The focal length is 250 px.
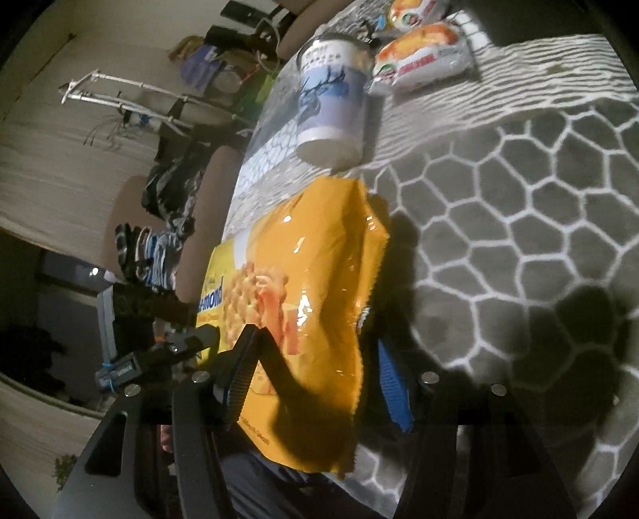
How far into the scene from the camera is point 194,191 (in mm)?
1006

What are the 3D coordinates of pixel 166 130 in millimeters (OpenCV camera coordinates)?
(-818, -745, 1026)

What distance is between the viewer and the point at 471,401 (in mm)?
61

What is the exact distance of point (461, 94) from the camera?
4.67 inches

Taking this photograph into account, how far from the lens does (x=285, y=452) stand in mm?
94

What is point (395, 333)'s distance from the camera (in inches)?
5.26

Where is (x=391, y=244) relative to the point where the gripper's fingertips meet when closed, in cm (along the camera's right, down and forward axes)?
(4.8, -5.0, 2.2)

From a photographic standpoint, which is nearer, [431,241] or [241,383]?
[241,383]

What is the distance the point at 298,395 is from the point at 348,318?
4.2cm

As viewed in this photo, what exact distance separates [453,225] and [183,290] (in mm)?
950

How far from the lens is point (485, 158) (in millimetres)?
105

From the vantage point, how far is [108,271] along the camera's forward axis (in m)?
1.16

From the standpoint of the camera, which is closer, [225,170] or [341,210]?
[341,210]

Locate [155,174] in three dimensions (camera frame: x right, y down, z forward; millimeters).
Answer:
(-799, -459, 991)

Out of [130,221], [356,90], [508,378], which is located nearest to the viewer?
[508,378]

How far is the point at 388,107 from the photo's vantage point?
0.583ft

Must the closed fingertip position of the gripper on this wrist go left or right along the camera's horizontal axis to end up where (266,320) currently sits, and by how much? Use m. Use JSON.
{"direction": "left", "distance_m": 0.026}

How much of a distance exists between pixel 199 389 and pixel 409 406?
0.07 meters

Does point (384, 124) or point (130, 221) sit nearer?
point (384, 124)

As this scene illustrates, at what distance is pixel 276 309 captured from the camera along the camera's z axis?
0.392 ft

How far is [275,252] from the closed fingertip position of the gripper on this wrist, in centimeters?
4.9

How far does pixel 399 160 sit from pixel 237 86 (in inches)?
74.90

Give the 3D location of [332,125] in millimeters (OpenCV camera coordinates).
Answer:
(14, -107, 166)

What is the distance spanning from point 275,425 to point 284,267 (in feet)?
0.27

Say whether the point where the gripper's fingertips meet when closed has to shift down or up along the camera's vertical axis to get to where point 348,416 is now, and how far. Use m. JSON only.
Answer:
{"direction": "down", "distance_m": 0.031}

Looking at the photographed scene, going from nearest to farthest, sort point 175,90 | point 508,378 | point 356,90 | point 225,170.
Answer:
point 508,378 < point 356,90 < point 225,170 < point 175,90
